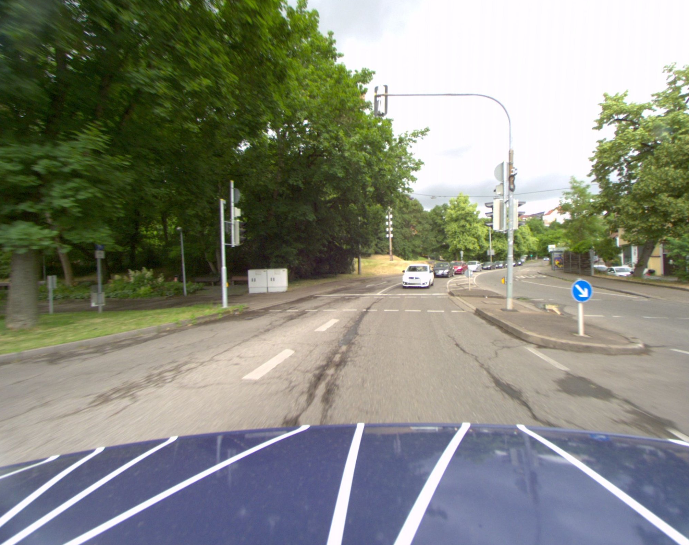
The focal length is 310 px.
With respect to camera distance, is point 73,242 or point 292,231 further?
point 292,231

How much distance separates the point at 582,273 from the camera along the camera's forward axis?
2496cm

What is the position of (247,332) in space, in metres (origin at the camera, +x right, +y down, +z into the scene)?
(-2.53, 1.57, 8.40)

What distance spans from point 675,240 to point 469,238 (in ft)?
160

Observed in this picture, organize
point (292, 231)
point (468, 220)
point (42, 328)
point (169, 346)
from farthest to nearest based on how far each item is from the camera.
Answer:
point (468, 220) > point (292, 231) > point (42, 328) > point (169, 346)

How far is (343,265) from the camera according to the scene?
2959 centimetres

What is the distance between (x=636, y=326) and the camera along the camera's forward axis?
742 centimetres

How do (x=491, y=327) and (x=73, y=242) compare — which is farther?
(x=73, y=242)

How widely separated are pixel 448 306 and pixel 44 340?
1195cm

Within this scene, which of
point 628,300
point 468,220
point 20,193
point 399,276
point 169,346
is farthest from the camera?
point 468,220

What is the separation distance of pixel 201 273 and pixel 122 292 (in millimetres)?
16254

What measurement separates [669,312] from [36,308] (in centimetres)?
1905

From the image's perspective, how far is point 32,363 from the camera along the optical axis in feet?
21.7

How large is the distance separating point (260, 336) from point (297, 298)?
8.16 meters

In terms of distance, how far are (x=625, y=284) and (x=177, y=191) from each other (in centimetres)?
2291

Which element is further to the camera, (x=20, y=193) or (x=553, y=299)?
(x=553, y=299)

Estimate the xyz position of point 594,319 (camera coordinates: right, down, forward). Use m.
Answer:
(7.08, 1.34, 8.46)

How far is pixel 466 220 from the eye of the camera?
62.0m

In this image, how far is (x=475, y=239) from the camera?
6002 cm

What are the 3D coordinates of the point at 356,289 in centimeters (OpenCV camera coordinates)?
(82, 107, 1977)

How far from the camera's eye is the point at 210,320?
33.1ft

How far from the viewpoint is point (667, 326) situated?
7.36 meters

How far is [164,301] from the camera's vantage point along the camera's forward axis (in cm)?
1777
